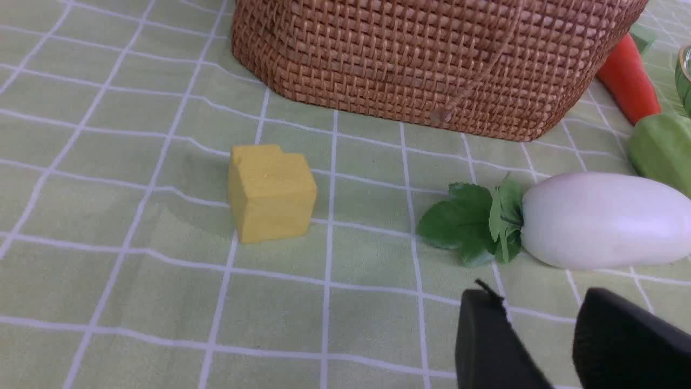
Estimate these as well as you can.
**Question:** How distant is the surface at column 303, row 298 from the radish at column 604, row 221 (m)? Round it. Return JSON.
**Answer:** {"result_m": 0.16}

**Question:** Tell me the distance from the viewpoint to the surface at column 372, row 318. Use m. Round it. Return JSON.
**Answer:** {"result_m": 0.23}

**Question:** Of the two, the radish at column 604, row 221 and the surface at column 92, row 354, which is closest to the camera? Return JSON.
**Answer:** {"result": "surface at column 92, row 354"}

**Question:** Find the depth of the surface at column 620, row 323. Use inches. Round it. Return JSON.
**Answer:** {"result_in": 4}

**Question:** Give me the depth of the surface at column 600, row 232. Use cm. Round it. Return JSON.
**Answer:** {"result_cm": 25}

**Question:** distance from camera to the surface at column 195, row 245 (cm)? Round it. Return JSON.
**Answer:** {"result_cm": 23}

